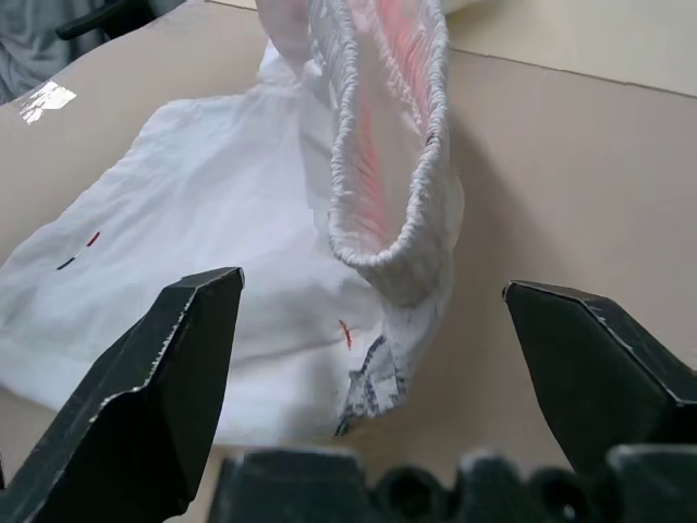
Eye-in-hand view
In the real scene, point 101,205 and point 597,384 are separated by 12.2 in, point to point.
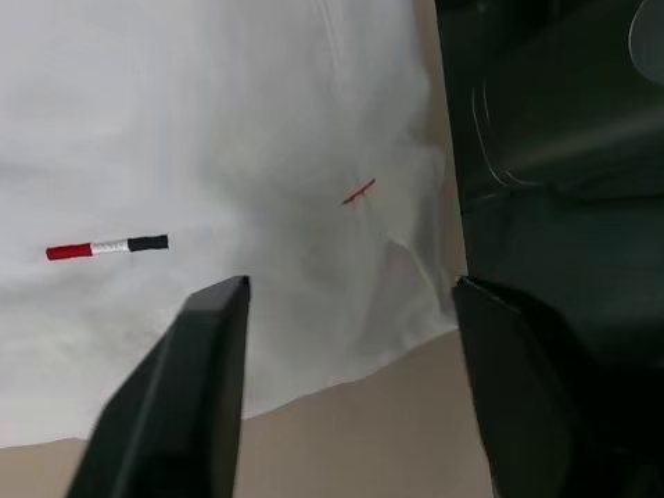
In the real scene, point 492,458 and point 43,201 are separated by 5.0 in, point to point.
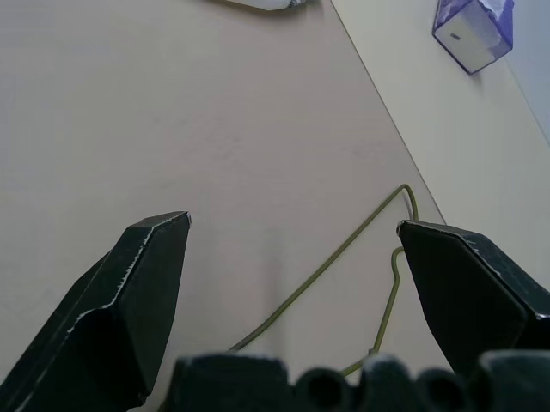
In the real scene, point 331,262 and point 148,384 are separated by 7.0 in, point to point.
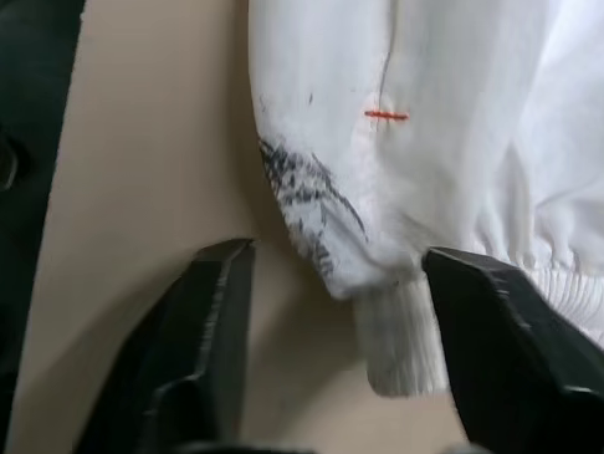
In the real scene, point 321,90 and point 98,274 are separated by 2.2 in, point to point.
